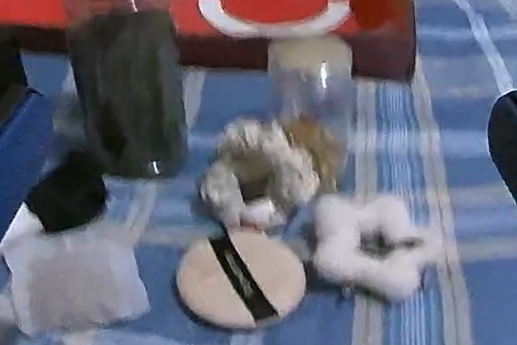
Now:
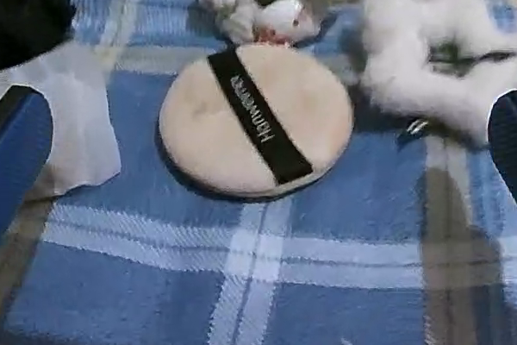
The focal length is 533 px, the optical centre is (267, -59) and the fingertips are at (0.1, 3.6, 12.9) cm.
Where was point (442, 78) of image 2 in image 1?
[367, 260]
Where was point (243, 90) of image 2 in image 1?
[233, 262]
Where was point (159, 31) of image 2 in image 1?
[171, 214]
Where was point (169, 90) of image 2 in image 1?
[181, 260]
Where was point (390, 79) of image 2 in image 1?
[331, 259]
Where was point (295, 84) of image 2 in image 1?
[268, 260]
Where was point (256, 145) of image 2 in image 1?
[241, 297]
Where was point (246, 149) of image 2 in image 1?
[235, 300]
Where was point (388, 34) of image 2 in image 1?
[332, 229]
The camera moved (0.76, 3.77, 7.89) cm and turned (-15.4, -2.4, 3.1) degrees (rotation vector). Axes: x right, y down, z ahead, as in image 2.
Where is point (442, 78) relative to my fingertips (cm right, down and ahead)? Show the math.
In image 1: (367, 260)
Lens distortion: too large to triangulate
Depth by eye ≈ 14.2 cm
Right of the camera ≈ 5.0 cm
Down from the camera ≈ 3.9 cm
Offset = (right, down, depth) - fingertips = (5.0, 3.9, 14.2) - (0.1, 3.6, 12.9) = (4.9, 0.3, 1.3) cm
Would closing now pinch that exact spot? maybe
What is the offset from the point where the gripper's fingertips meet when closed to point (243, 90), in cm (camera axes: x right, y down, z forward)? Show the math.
In image 1: (233, 262)
Lens distortion: significant, but it mostly cancels in the depth
Without the rotation = (233, 262) rotated by (15.4, 2.4, -3.1) degrees = (270, 91)
Parallax in x = 270 - 243 = 27 px
Pixels from centre = 270 - 267 = 3 px
Depth = (focal length * move right - pixels from centre * move ahead) / parallax = (533 * 0.76 - 3 * 7.89) / 27 = (405.08 - 23.67) / 27 = 381.41 / 27 = 14.1 cm
Right of the camera ≈ -0.6 cm
Down from the camera ≈ 4.1 cm
Offset = (right, down, depth) - fingertips = (-0.6, 4.1, 14.1) - (0.1, 3.6, 12.9) = (-0.7, 0.5, 1.2) cm
Would closing now pinch that exact spot? maybe
